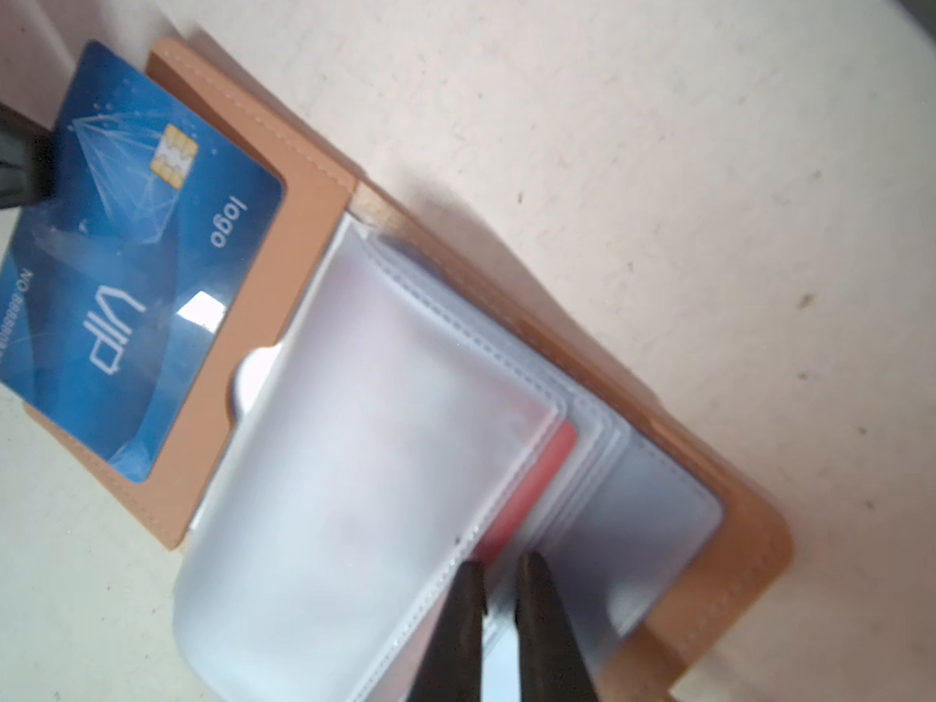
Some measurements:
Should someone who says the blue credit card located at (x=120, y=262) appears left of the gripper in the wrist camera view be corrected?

no

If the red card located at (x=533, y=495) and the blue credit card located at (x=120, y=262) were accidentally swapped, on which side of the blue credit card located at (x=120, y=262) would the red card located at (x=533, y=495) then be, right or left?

left

